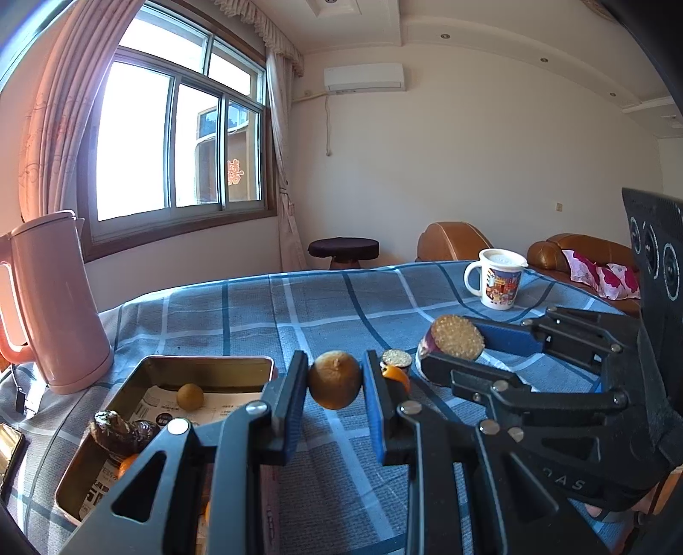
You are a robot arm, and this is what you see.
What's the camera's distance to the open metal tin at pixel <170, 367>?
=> 224 mm
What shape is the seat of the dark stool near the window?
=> Round
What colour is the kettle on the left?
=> The kettle is pink.
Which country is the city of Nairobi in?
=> Nairobi is in Kenya.
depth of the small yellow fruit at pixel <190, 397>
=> 204 mm
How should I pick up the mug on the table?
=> Hold it upright by its handle
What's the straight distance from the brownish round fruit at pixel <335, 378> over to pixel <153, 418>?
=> 213 mm
